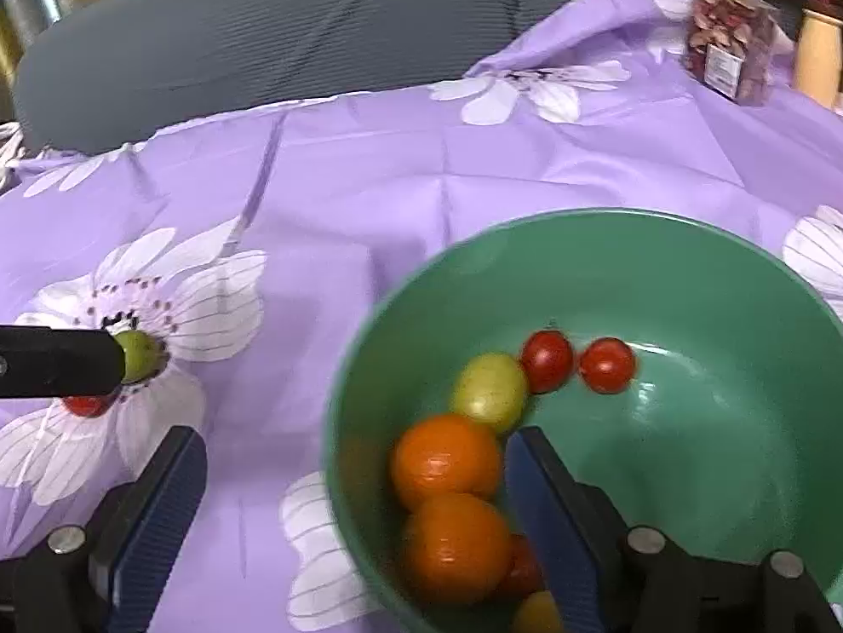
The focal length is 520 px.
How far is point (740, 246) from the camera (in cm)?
18.7
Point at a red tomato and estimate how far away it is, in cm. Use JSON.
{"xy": [607, 364], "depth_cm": 23.1}
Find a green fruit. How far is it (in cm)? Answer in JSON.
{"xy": [489, 391], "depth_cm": 22.5}
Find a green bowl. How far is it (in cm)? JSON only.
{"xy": [740, 441], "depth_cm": 18.9}
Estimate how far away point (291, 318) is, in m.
0.301
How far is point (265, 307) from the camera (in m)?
0.314
